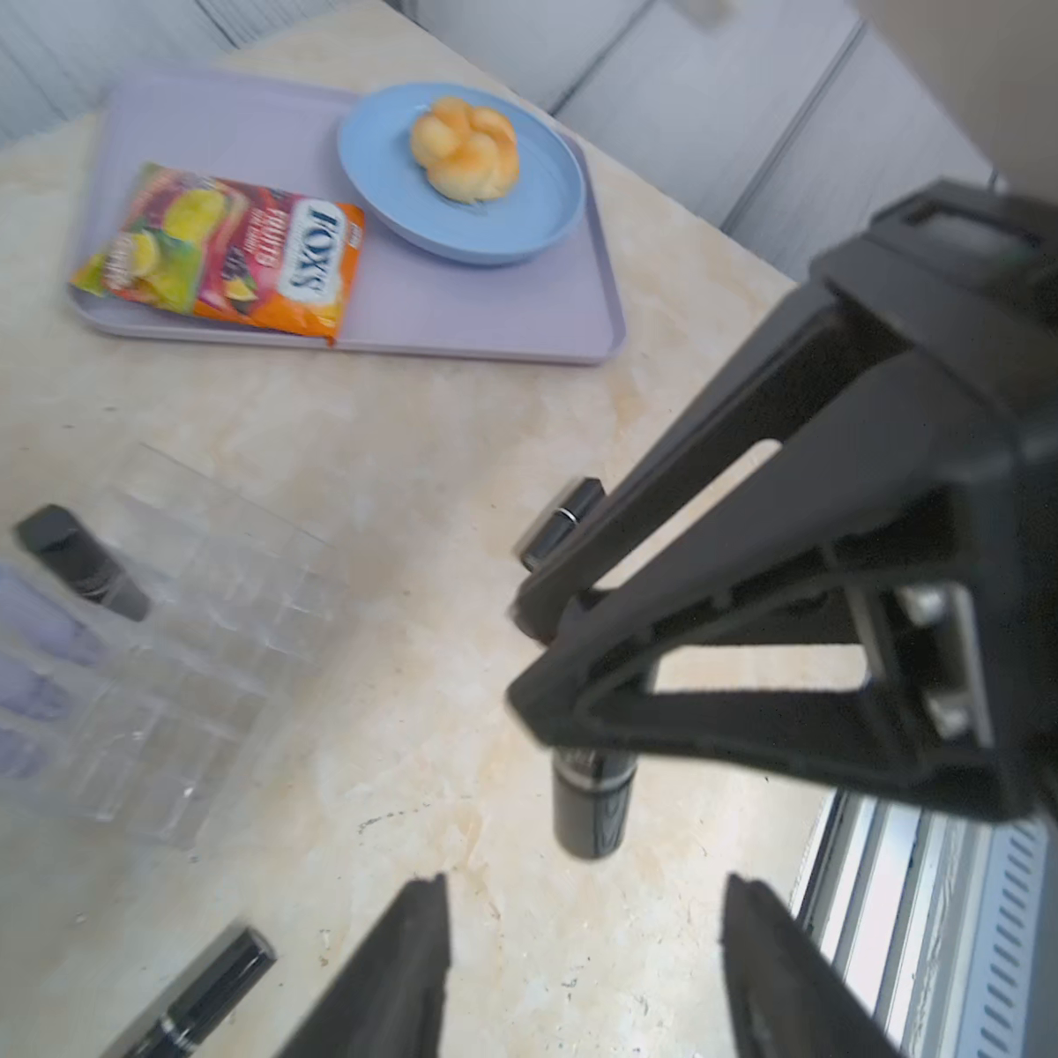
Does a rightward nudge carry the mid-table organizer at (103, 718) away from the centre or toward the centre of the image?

Toward the centre

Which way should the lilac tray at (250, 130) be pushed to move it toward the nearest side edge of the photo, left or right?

Left

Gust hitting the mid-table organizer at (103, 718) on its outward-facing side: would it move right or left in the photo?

Right

